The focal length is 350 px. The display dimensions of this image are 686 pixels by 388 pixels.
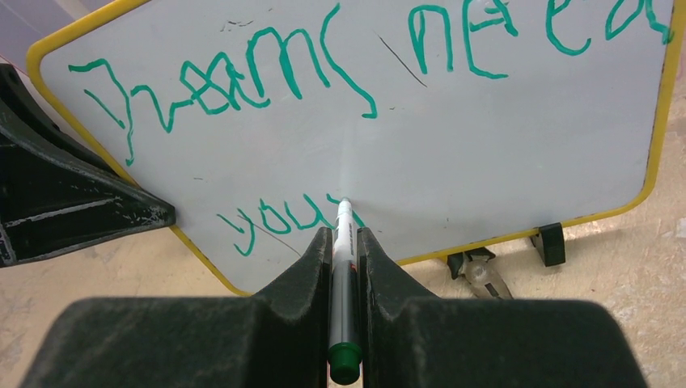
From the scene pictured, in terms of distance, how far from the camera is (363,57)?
0.538 feet

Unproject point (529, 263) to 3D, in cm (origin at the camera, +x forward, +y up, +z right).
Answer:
(24.3, -4.5, 12.5)

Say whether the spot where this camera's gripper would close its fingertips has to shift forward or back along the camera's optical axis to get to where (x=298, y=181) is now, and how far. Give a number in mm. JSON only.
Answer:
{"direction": "forward", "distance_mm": 61}

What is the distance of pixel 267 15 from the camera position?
155 mm

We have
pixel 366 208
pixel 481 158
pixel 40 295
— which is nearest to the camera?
pixel 481 158

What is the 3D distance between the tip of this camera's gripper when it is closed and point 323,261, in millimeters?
36

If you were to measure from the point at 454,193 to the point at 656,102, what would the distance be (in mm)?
107

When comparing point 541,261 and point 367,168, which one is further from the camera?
point 541,261

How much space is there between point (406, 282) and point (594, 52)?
14.4 centimetres

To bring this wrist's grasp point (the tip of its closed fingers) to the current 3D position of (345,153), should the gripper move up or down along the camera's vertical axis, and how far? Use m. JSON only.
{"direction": "up", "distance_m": 0.051}

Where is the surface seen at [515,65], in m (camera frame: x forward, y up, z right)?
(0.163, 0.062, 0.078)

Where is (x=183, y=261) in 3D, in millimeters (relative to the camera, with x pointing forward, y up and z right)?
(360, -64, -172)

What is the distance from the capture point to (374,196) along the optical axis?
0.21m

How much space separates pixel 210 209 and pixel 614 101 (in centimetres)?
23.4

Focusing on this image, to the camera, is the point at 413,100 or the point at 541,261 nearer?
the point at 413,100

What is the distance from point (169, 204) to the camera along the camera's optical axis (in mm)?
223

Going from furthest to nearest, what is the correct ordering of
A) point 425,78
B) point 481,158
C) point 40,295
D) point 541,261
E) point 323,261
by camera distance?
point 40,295, point 541,261, point 481,158, point 425,78, point 323,261

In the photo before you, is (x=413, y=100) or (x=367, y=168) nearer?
(x=413, y=100)

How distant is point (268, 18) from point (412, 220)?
138mm

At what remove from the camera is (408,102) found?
176 millimetres

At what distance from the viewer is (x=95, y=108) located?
184 millimetres

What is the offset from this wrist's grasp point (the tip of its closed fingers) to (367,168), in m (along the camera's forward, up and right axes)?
(0.053, 0.044, 0.012)

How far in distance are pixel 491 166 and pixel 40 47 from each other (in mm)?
235

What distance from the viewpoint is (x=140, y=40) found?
6.39 inches

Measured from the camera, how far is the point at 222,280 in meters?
0.27

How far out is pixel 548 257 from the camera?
0.23m

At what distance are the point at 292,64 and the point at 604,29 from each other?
5.52 inches
